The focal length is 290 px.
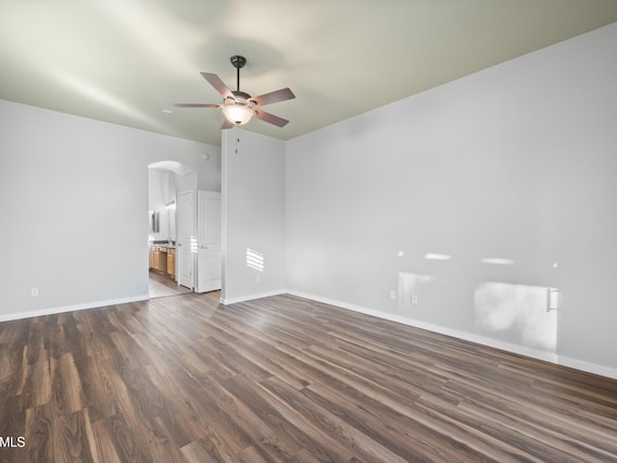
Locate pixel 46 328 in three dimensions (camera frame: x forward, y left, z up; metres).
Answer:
(3.84, 3.63, -1.34)

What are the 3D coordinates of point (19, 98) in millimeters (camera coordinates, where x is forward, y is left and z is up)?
(4064, 4258, 1956)

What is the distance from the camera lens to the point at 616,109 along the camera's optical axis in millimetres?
2850

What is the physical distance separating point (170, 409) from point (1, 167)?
4.62 m

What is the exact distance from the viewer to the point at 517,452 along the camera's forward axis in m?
1.89

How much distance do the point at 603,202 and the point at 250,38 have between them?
374cm

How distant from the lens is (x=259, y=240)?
5868mm

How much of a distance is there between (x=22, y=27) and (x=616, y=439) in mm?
5818

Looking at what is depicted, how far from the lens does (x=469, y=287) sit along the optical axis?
12.2 ft

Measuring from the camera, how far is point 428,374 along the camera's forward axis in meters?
2.85

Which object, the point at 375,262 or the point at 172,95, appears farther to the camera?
the point at 375,262

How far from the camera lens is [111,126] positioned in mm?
5044

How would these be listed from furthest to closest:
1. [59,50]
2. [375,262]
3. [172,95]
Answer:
[375,262]
[172,95]
[59,50]

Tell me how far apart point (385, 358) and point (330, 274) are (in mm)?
2337

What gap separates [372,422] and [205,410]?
49.1 inches

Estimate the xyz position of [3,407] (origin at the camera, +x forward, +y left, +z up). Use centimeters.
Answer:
(213, 235, -135)

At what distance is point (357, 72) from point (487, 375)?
355 centimetres

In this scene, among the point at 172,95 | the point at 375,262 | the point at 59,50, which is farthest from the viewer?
the point at 375,262

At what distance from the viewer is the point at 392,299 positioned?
14.6 ft

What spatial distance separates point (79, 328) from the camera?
3849 mm

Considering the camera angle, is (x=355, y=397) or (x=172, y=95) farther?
(x=172, y=95)

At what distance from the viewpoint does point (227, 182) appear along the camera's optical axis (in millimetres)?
5321

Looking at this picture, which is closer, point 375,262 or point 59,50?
point 59,50
